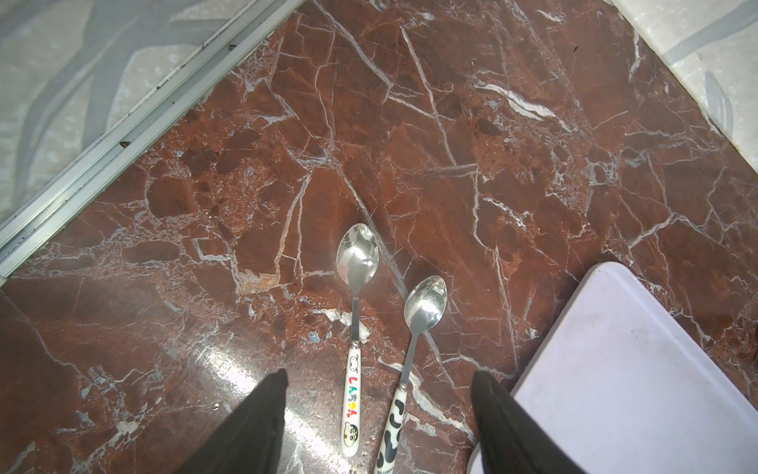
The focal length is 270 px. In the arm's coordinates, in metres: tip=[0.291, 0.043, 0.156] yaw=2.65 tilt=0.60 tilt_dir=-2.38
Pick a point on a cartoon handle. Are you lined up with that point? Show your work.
Cartoon handle: pixel (352, 399)
Where the gripper would land if lowered straight down: (343, 313)
Offset right in the image ≈ 0.007 m
Offset up in the image ≈ -0.064 m
Image right, in the arm's axes = (cos(yaw), sin(yaw)) = (cos(2.65), sin(2.65)) = (-0.882, 0.472)
Image up, in the arm's axes = (-sin(yaw), cos(yaw)) = (-0.472, -0.882)
Move = offset right · image right + offset up · image up = 0.007 · (-0.882, 0.472) + (-0.064) · (-0.472, -0.882) = (0.024, 0.060) m
Goal = tip + move = (0.291, 0.043) + (0.024, 0.060) = (0.315, 0.103) m
Distance to move = √(0.024² + 0.060²) = 0.065 m
Lined up (within 0.02 m)? 0.065 ≥ 0.02, so no
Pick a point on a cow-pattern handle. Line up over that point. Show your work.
Cow-pattern handle: pixel (393, 427)
Where the gripper would land if lowered straight down: (343, 313)
Offset right in the image ≈ 0.042 m
Offset up in the image ≈ -0.089 m
Image right, in the arm's axes = (cos(yaw), sin(yaw)) = (cos(2.65), sin(2.65)) = (-0.882, 0.472)
Image up, in the arm's axes = (-sin(yaw), cos(yaw)) = (-0.472, -0.882)
Move = offset right · image right + offset up · image up = 0.042 · (-0.882, 0.472) + (-0.089) · (-0.472, -0.882) = (0.005, 0.098) m
Goal = tip + move = (0.291, 0.043) + (0.005, 0.098) = (0.296, 0.141) m
Distance to move = √(0.005² + 0.098²) = 0.098 m
Lined up already (within 0.02 m)? 0.098 ≥ 0.02, so no
